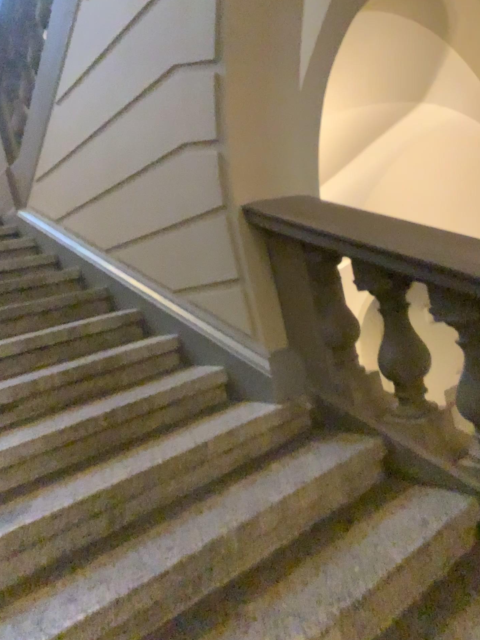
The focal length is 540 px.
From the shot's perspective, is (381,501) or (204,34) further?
(204,34)

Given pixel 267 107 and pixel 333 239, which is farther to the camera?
pixel 267 107

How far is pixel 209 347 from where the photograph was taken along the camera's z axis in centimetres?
244

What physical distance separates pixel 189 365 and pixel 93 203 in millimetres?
1207

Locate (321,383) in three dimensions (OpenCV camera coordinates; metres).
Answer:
(0.32, 0.25, 2.17)

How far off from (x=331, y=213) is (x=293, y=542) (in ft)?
3.85

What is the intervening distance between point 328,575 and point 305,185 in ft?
5.11

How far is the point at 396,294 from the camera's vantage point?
1.87 metres

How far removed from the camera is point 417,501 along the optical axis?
1.75 m

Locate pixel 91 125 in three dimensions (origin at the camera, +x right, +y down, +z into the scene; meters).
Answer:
(-0.81, -1.06, 2.94)

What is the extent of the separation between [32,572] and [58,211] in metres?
2.56

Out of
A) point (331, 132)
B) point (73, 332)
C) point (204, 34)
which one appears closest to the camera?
point (204, 34)

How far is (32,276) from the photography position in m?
3.34

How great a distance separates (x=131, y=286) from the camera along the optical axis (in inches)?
114

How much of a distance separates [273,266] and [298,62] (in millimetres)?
853

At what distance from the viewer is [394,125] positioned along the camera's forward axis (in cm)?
469

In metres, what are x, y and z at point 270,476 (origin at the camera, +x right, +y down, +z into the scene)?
(0.10, 0.53, 1.83)

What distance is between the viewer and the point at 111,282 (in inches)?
119

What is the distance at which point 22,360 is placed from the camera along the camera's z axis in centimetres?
247

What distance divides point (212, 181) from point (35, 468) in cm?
128

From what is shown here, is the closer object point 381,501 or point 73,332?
point 381,501

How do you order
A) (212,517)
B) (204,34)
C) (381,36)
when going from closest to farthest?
(212,517) < (204,34) < (381,36)

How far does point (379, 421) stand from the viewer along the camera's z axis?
1964mm
